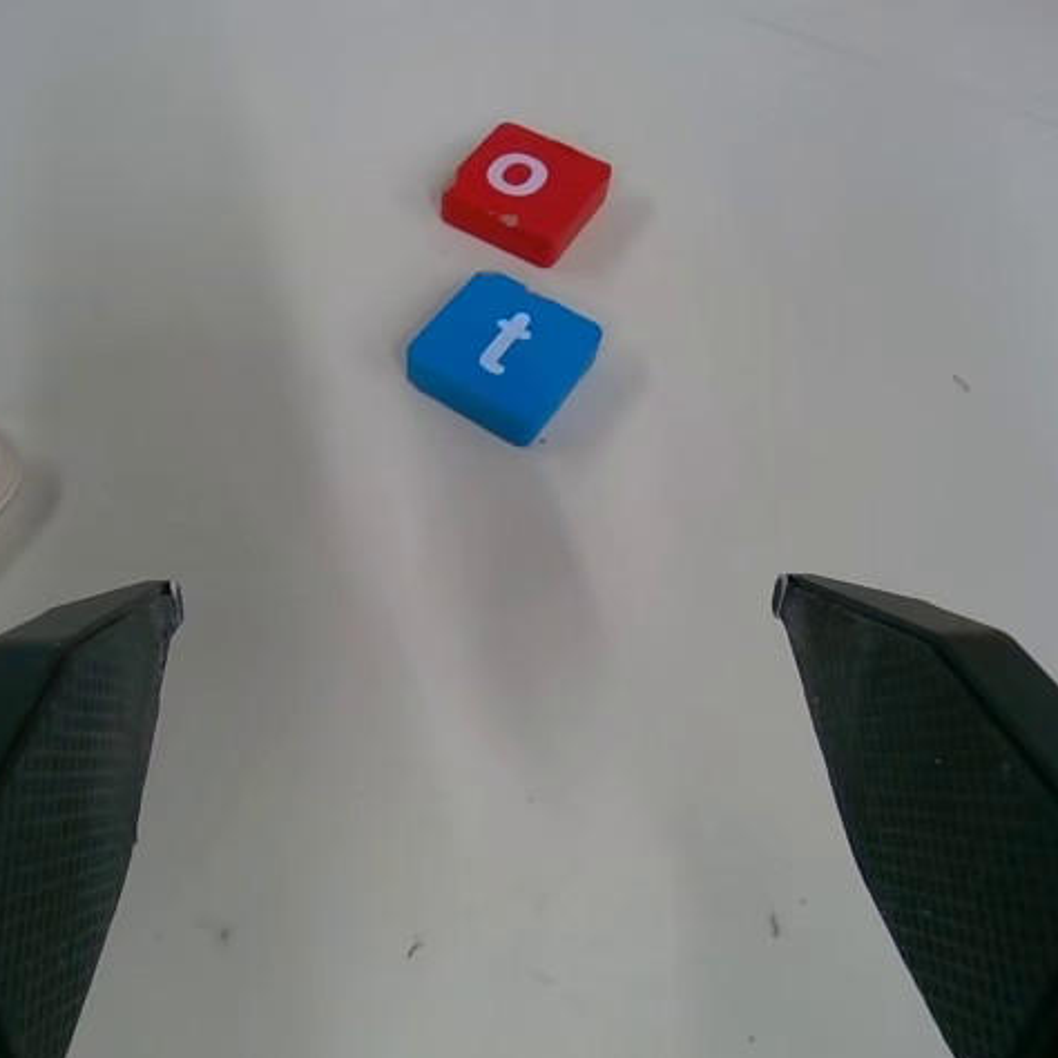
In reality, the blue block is 0.034 m wide.
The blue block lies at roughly 0.187 m from the camera.
